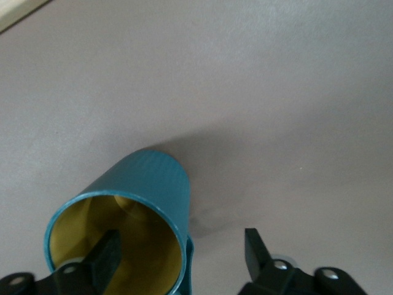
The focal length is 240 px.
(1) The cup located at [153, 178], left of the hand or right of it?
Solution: left
